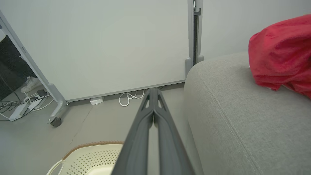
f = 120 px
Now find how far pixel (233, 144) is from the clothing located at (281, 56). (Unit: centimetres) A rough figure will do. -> around 18 cm
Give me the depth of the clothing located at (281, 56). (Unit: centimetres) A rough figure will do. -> around 20 cm
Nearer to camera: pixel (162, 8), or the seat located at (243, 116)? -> the seat located at (243, 116)
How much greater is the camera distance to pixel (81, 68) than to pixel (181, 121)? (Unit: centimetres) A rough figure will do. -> around 10 cm
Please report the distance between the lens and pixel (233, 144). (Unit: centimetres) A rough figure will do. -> around 21 cm
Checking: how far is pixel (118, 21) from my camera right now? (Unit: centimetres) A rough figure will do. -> around 62 cm
